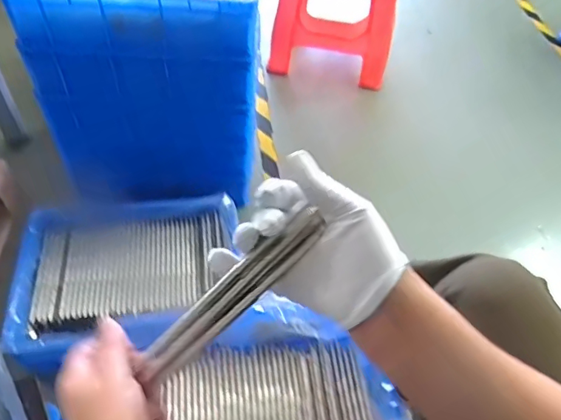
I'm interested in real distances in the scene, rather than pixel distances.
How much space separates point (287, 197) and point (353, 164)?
1.403 m

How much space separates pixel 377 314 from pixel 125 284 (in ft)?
2.341

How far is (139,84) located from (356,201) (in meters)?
0.676

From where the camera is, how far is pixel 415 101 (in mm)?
1646

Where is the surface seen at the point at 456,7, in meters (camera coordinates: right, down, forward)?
(0.669, -0.768, 1.847)

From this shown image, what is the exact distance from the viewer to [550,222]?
1423mm

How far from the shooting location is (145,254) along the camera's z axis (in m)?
0.988

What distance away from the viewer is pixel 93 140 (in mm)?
956

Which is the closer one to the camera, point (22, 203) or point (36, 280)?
point (36, 280)

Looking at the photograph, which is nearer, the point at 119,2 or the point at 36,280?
the point at 119,2

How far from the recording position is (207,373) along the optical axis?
77.9 cm

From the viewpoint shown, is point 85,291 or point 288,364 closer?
point 288,364

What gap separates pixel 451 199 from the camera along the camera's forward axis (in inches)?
66.36

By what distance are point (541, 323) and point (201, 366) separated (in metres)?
0.507

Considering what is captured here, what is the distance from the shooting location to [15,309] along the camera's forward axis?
0.848 metres

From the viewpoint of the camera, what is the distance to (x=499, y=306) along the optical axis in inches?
18.97

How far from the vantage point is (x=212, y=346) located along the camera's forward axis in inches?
31.47

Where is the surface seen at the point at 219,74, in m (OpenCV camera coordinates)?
(-0.111, -0.245, 0.882)

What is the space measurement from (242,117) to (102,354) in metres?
0.653

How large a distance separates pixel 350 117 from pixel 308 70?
22.4cm

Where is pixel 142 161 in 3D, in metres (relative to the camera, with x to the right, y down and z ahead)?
(-0.280, -0.098, 0.993)

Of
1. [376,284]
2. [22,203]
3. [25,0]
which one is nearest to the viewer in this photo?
[376,284]

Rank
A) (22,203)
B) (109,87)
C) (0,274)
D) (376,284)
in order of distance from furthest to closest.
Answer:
(22,203) > (0,274) > (109,87) > (376,284)
